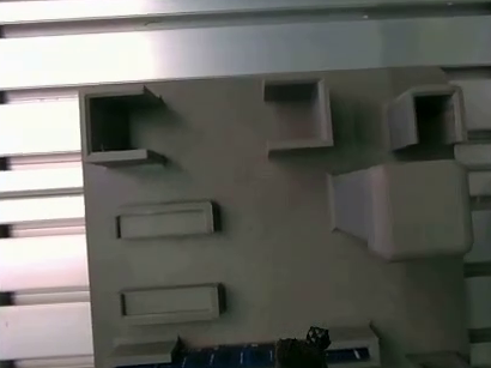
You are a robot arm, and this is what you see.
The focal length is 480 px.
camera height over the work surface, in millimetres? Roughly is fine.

It's 279 millimetres up.

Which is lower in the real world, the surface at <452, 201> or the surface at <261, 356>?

It's the surface at <261, 356>.

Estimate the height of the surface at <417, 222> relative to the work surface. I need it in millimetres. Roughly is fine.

Its height is 141 millimetres.

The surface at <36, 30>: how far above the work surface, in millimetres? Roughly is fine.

Its height is 0 millimetres.

